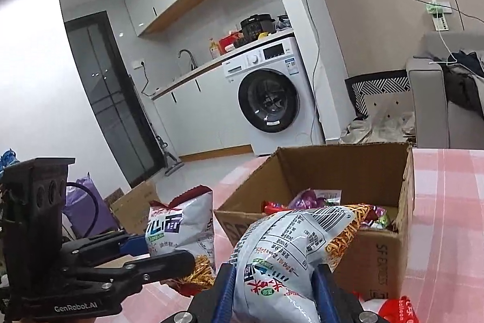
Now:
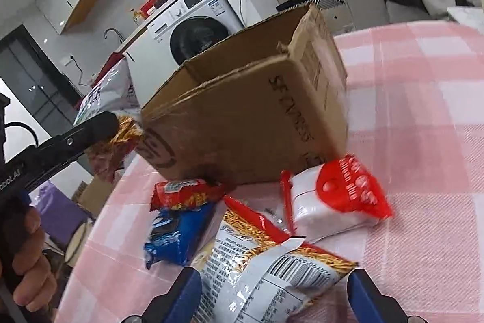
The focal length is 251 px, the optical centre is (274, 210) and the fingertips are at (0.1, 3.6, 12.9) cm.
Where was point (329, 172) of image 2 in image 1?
[390, 308]
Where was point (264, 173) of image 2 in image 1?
[341, 286]
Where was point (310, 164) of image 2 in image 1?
[375, 296]
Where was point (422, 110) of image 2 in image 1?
[465, 259]
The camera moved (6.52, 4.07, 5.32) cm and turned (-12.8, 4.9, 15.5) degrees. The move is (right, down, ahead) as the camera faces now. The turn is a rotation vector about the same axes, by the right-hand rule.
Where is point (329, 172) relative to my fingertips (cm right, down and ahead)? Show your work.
In image 1: (390, 308)
Lens distortion: too large to triangulate
Estimated depth ≈ 16.8 cm
Right of the camera = (x - centre x) · depth / focal length = (329 - 274) · 16.8 / 251 = 3.7 cm
Down from the camera = (y - centre y) · depth / focal length = (172 - 210) · 16.8 / 251 = -2.5 cm
Offset = (right, down, depth) - fingertips = (3.7, -2.5, 16.8) - (0.1, 3.6, 12.9) = (3.6, -6.1, 3.9) cm
Between the fingers? no
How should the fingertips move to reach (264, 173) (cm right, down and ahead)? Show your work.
In image 1: (341, 286)
Lens distortion: too large to triangulate
Estimated depth ≈ 21.5 cm
Right of the camera = (x - centre x) · depth / focal length = (264 - 274) · 21.5 / 251 = -0.9 cm
Down from the camera = (y - centre y) · depth / focal length = (173 - 210) · 21.5 / 251 = -3.2 cm
Offset = (right, down, depth) - fingertips = (-0.9, -3.2, 21.5) - (0.1, 3.6, 12.9) = (-1.0, -6.8, 8.6) cm
Between the fingers? no
